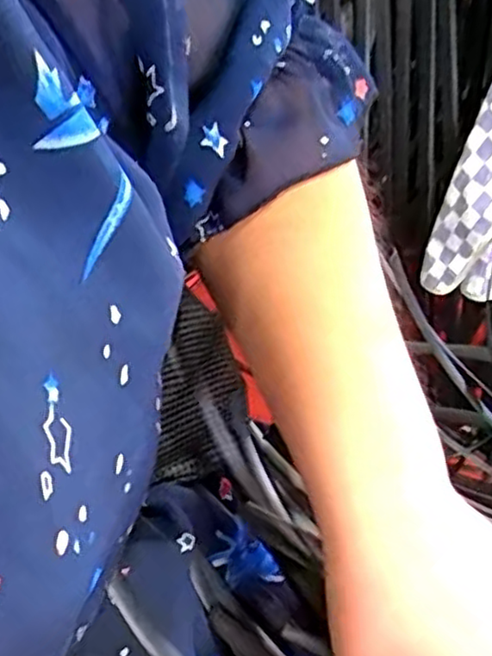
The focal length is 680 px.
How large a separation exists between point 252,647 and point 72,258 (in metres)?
0.200

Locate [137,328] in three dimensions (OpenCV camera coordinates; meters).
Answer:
(-0.030, 0.001, 0.196)

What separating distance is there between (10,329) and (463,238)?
77.9 cm

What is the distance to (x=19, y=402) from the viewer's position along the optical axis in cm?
16.3

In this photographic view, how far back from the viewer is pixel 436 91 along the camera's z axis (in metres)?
0.870

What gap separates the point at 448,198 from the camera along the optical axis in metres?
0.863

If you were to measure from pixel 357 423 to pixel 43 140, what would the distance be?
0.131m

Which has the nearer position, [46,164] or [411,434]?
[46,164]

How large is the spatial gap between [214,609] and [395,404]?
12.8cm

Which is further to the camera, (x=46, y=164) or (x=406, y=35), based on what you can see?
(x=406, y=35)

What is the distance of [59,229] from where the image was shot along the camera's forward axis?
0.581 feet

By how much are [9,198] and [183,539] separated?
0.148 m

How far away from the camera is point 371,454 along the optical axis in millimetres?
224

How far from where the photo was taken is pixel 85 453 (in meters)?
0.179

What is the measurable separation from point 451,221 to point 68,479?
2.571 ft

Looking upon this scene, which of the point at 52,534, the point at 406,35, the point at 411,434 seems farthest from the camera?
the point at 406,35

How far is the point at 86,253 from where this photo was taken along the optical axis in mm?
182

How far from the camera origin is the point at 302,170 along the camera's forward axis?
281 millimetres

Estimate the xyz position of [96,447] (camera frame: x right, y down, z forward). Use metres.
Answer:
(-0.040, 0.033, 0.183)

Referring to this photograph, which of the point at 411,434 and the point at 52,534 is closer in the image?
the point at 52,534

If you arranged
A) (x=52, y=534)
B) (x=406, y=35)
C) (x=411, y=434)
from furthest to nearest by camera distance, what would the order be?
(x=406, y=35) > (x=411, y=434) > (x=52, y=534)

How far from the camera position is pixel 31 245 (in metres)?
0.173

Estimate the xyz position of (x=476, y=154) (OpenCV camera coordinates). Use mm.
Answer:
(274, -201, 839)
